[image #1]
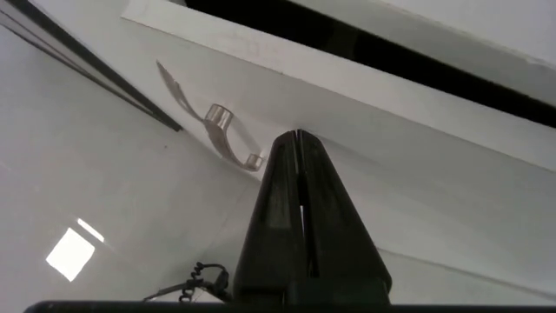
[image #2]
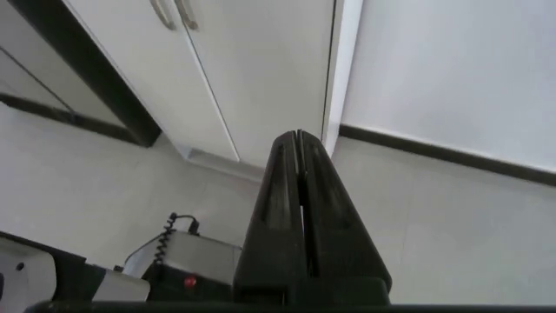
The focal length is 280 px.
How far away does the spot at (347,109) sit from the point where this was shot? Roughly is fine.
92 cm

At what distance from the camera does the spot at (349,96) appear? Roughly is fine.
86 cm

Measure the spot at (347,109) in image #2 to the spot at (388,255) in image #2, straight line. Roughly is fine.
47 cm

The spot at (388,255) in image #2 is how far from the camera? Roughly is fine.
87 cm

